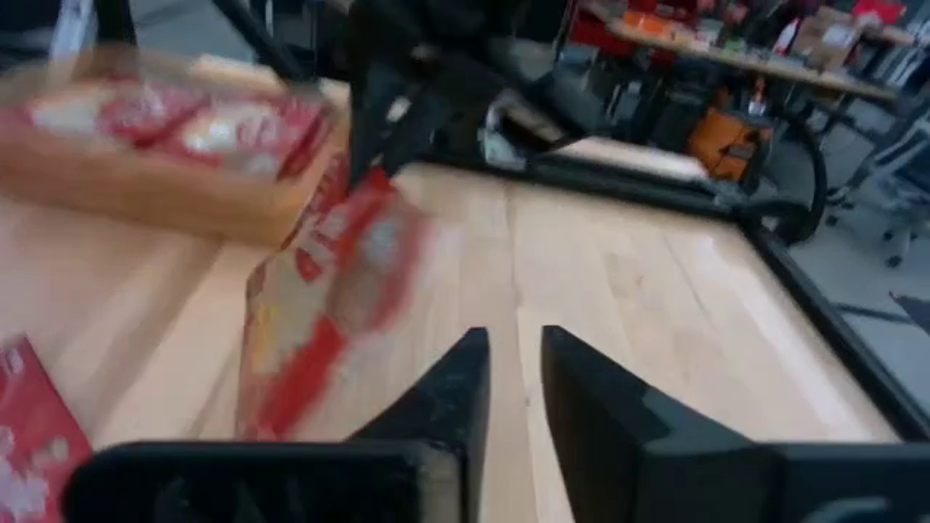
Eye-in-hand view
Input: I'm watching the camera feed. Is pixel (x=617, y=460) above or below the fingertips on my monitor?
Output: below
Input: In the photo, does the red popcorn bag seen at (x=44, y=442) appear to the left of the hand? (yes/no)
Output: yes
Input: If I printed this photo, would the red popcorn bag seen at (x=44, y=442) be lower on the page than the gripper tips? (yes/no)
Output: yes
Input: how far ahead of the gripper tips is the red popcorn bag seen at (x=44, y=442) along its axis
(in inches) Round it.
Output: 3 in
